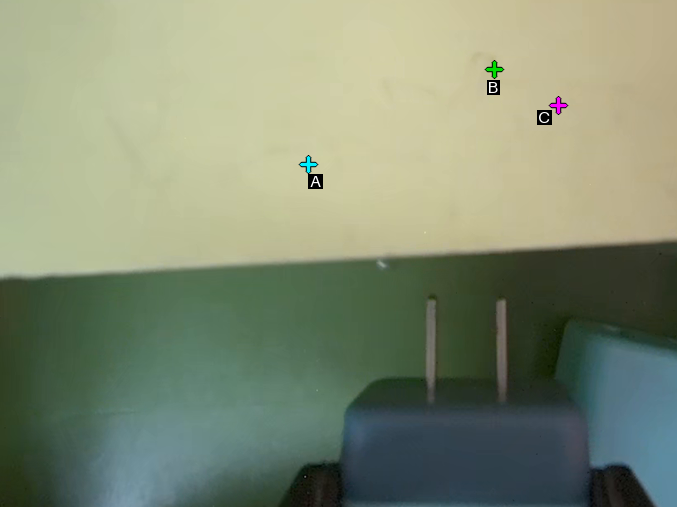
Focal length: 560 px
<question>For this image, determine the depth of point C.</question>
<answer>Somewhere near 75mm.</answer>
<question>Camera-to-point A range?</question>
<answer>Roughly 80mm from the viewpoint.</answer>
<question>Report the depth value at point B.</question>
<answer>77mm.</answer>
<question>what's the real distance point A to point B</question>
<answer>It's about 29mm.</answer>
